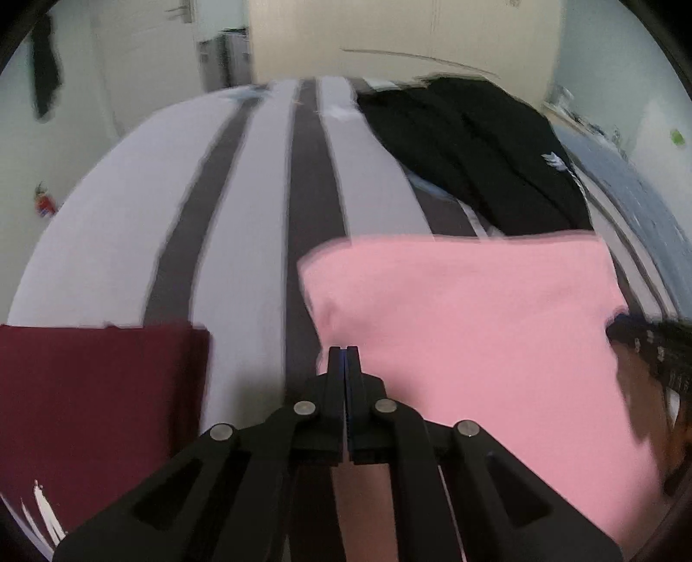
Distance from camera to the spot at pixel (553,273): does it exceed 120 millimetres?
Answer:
yes
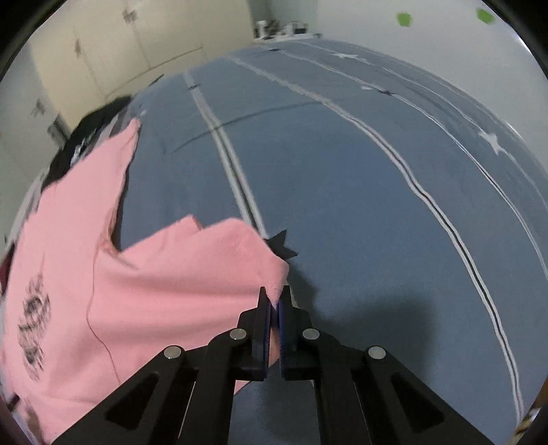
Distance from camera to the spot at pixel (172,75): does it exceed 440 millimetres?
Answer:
yes
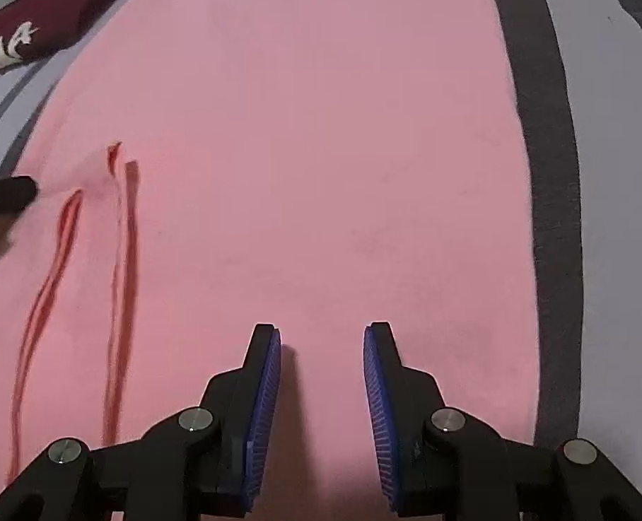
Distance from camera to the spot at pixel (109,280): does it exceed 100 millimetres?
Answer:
yes
